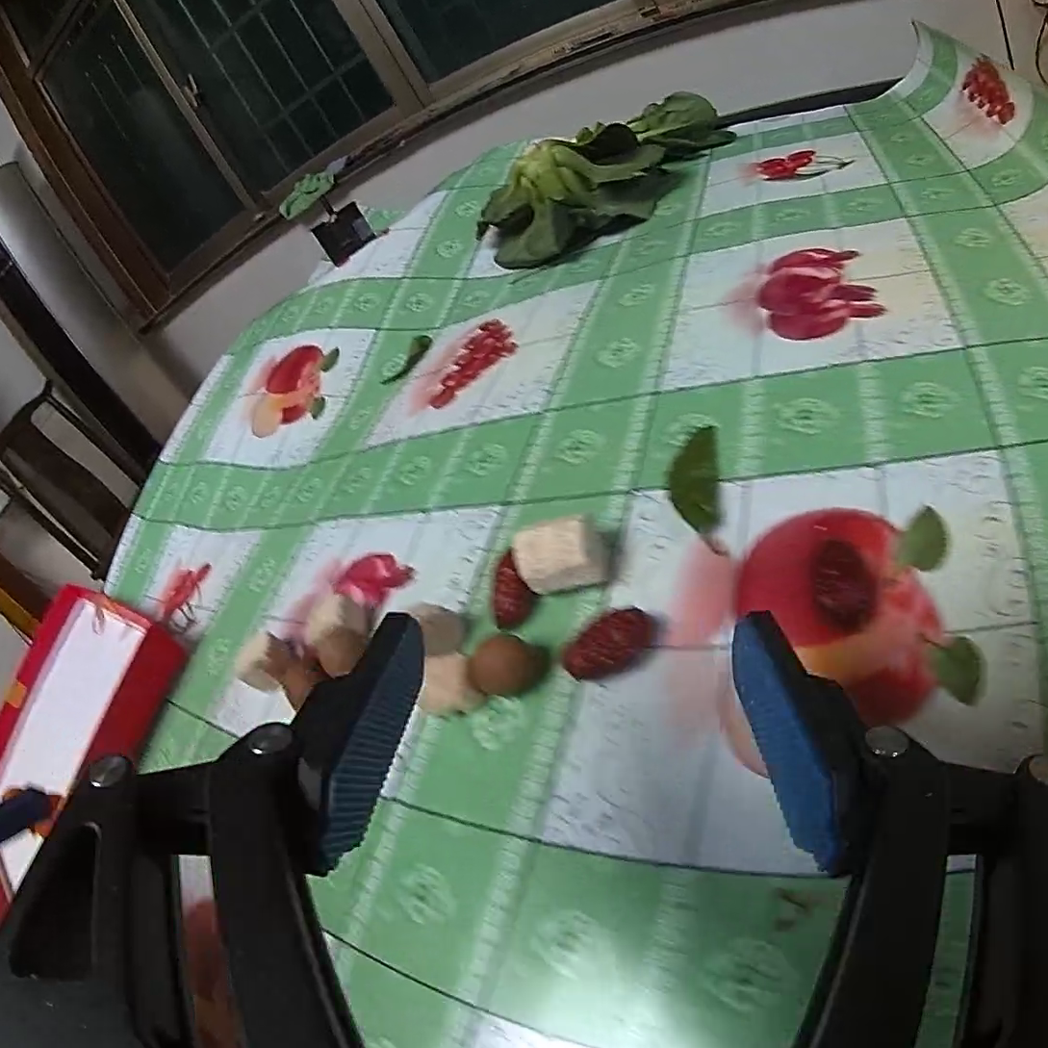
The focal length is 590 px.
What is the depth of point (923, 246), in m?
0.261
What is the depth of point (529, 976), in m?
0.119
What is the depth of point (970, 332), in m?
0.207
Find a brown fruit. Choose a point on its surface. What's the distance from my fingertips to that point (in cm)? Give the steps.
Where the fingertips would meet: pixel (579, 638), depth ≈ 12.9 cm
Brown fruit: pixel (610, 641), depth ≈ 17.4 cm
Ahead = object depth - fingertip depth = 17.4 - 12.9 = 4.5 cm
Right of the fingertips ≈ 1.0 cm
Down from the fingertips ≈ 1.4 cm
Straight-line distance = sqrt(ahead^2 + right^2 + down^2) = sqrt(4.5^2 + 1.0^2 + 1.4^2) = 4.8 cm
